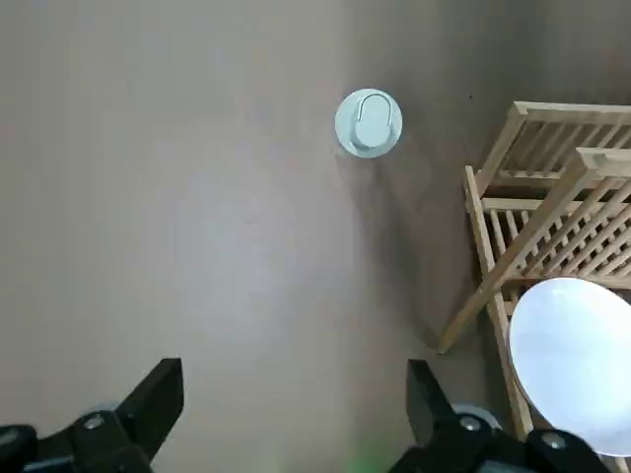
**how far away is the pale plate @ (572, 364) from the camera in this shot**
approx. 0.428 m

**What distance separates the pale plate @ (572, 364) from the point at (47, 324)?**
approx. 0.742 m

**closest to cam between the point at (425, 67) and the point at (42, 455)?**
the point at (42, 455)

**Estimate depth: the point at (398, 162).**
approx. 0.561 m

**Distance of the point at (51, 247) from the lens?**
approx. 0.584 m

